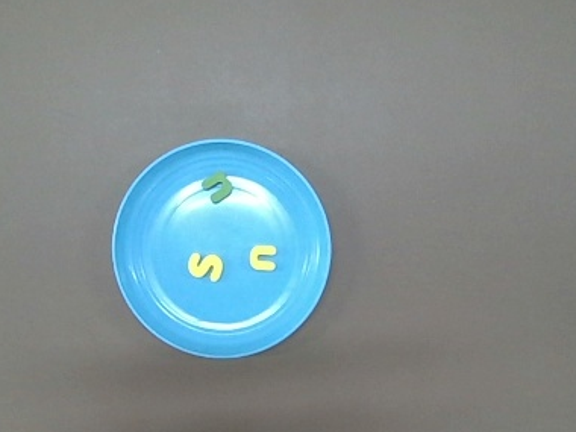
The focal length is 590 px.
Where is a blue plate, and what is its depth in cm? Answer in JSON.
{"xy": [220, 237], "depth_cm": 54.7}
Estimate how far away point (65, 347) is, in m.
0.57
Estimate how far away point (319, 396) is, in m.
0.57
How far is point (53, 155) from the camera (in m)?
0.54
